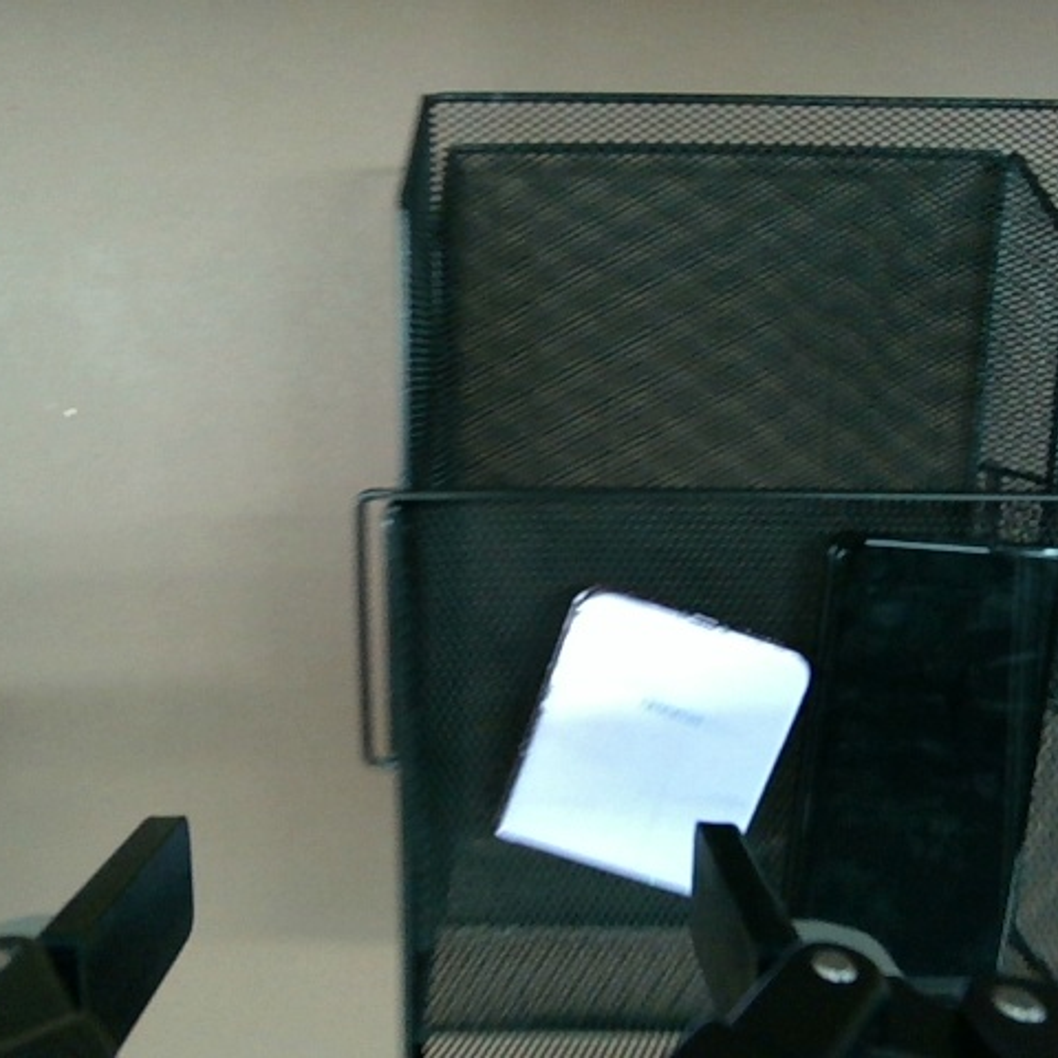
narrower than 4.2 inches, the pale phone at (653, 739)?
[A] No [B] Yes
[B]
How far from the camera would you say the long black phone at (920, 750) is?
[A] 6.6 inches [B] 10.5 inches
[B]
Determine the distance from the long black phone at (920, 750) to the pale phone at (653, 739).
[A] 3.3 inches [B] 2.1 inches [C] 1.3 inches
[A]
